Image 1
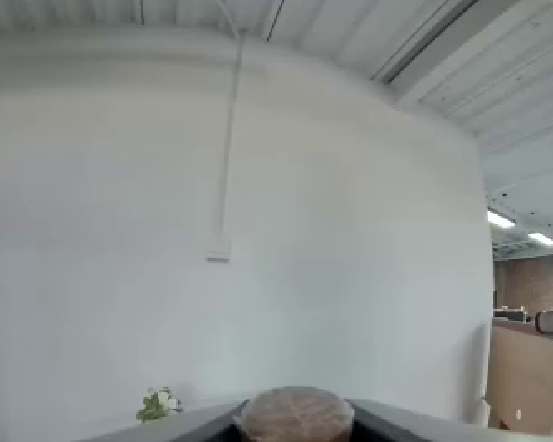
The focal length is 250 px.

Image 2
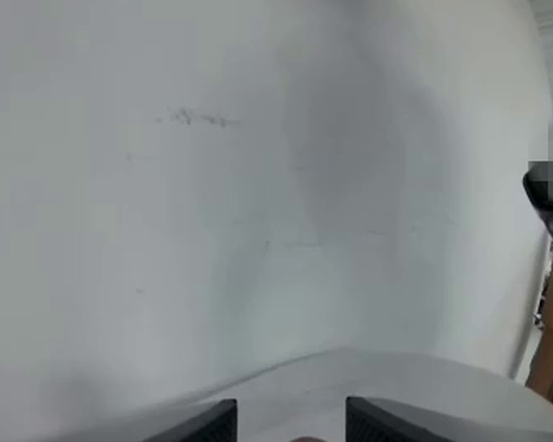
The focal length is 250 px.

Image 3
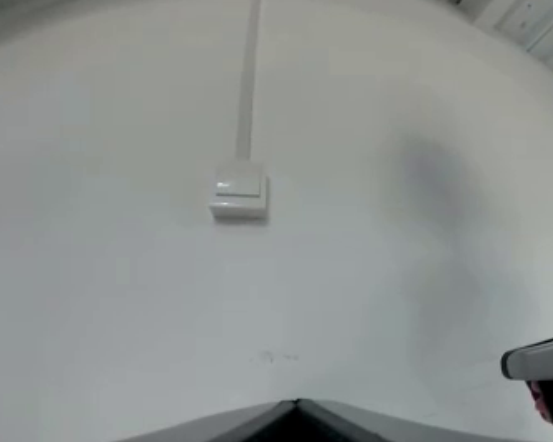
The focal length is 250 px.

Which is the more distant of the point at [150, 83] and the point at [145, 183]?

The point at [150, 83].

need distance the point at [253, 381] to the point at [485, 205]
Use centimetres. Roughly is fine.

63cm.

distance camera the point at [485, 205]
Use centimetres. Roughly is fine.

49cm.

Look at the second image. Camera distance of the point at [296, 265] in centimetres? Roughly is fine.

34cm.

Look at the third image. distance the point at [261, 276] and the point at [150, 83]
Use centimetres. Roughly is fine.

48cm.

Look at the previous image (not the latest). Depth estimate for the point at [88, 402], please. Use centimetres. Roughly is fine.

22cm.

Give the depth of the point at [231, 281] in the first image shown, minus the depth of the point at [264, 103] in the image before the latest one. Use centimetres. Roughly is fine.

64cm.

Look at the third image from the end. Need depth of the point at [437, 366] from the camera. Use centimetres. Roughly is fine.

112cm.

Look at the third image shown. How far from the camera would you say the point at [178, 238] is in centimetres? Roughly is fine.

40cm.

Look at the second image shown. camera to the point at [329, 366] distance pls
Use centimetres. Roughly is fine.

36cm.

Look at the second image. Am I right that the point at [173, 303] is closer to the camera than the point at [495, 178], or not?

Yes.

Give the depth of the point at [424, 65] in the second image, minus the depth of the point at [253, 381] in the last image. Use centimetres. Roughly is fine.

12cm.

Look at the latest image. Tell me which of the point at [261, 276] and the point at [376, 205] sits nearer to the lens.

The point at [261, 276].

